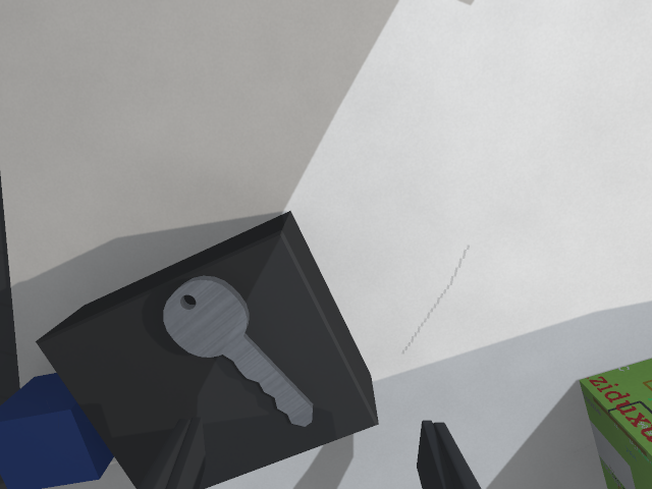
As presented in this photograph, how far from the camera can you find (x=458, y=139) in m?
0.13

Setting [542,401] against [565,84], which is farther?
[542,401]

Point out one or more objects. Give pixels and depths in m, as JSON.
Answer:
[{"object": "box", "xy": [174, 383], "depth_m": 0.121}, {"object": "key", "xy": [228, 338], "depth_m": 0.114}, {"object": "block", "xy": [44, 438], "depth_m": 0.127}]

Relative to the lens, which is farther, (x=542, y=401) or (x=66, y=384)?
(x=542, y=401)

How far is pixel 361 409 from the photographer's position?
122 millimetres

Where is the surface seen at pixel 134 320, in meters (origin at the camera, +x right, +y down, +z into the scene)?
(-0.050, 0.020, 0.116)

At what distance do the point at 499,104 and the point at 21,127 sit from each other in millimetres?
138

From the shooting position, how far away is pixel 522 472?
159 millimetres

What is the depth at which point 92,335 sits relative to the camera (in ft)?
0.39

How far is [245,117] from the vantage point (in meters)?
0.13

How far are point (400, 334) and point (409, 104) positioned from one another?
7.1cm

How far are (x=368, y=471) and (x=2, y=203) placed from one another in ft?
0.49

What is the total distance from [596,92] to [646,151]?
0.02 m

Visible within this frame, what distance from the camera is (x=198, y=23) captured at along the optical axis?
121 mm

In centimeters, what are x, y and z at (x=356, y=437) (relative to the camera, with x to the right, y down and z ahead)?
(1.0, 6.7, 15.6)

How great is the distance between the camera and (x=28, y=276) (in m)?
0.14

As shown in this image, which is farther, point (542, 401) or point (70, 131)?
point (542, 401)

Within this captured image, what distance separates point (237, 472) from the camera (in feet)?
0.42
